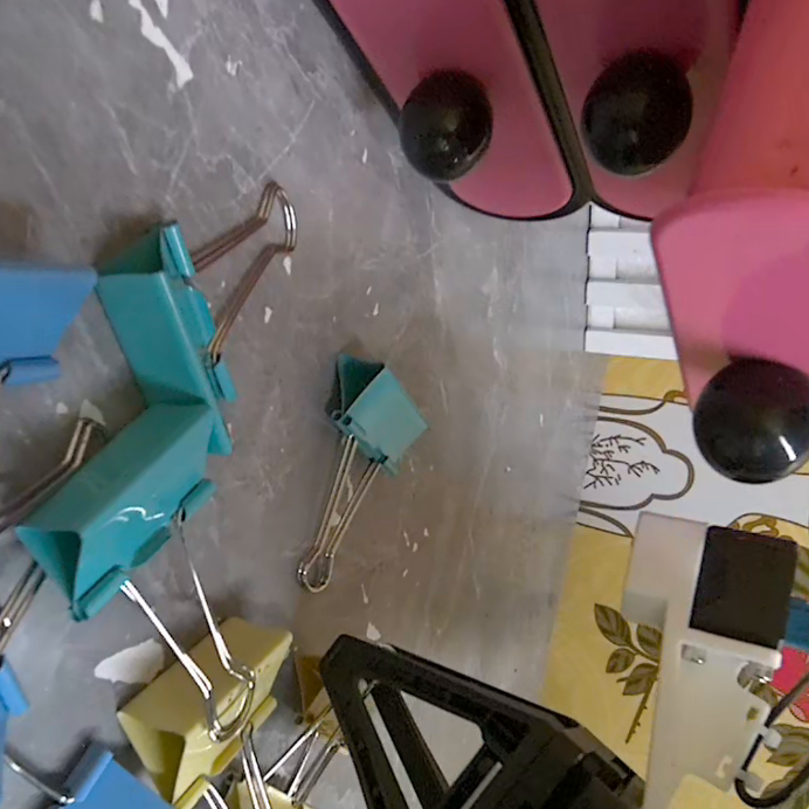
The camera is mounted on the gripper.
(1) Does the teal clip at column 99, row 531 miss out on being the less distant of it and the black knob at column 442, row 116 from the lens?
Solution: no
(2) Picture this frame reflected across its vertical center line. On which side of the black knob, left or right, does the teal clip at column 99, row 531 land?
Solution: right
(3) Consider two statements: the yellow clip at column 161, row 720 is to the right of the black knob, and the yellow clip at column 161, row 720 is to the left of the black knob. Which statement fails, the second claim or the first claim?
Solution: the first claim
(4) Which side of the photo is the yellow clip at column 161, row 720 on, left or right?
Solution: left
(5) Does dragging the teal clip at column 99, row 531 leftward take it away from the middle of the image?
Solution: yes
